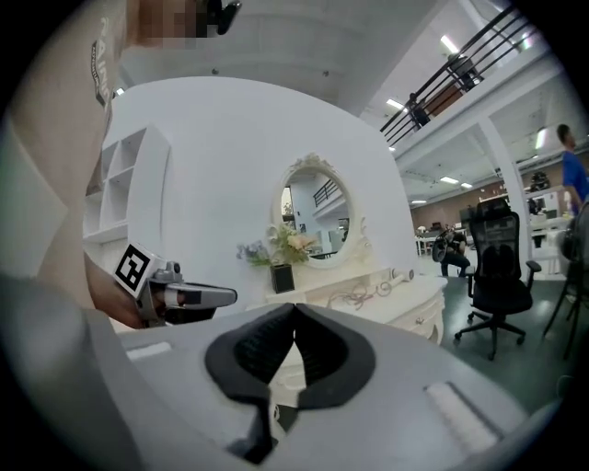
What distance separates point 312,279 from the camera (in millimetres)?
758

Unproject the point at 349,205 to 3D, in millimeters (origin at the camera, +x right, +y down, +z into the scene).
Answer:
(363, -192, 889)

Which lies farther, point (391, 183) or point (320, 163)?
point (391, 183)

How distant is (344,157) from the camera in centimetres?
92.3

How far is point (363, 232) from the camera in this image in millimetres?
855

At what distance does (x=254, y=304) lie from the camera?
70.9 centimetres

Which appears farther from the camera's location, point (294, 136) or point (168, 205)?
point (294, 136)

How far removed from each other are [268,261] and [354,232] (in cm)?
56.4

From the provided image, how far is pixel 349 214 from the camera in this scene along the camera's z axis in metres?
0.899

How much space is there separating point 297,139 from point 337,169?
35.9 centimetres

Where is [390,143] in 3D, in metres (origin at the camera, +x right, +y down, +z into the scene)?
(2.402, -2.274, 2.729)

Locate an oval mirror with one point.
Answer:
[317, 218]

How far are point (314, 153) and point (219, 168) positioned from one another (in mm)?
612

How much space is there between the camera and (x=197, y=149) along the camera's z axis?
0.752 metres

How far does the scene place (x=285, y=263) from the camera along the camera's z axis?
0.673 metres

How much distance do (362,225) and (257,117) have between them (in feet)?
3.660

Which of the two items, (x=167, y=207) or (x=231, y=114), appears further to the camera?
(x=231, y=114)

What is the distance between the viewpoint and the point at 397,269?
69.7 centimetres
